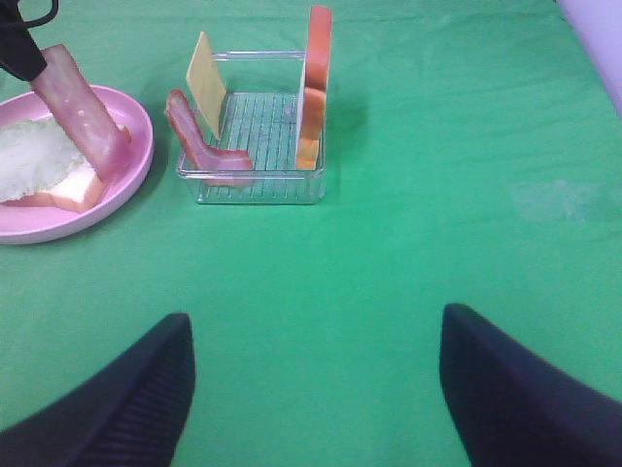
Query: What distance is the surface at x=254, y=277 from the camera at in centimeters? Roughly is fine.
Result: 41 cm.
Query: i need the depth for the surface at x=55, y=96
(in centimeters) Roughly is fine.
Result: 41 cm.
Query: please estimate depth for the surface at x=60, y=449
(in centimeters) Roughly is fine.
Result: 6 cm.
